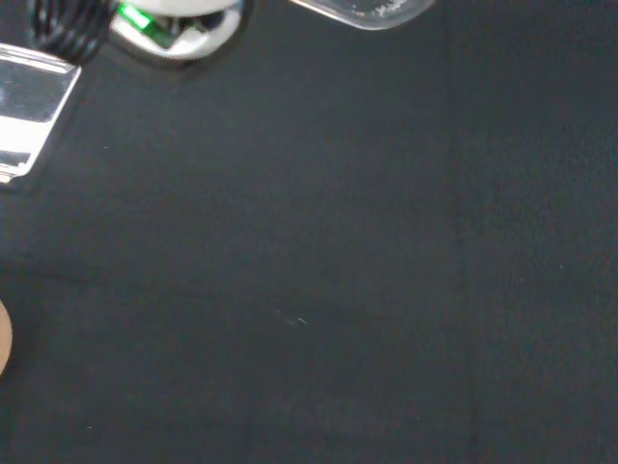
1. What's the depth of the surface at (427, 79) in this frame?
45.4 centimetres
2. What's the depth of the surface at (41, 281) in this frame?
32.4 centimetres
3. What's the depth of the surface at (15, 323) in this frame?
31.1 centimetres
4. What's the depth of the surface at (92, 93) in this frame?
39.7 centimetres
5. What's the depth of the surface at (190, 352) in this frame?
31.6 centimetres
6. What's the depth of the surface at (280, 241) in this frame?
35.8 centimetres
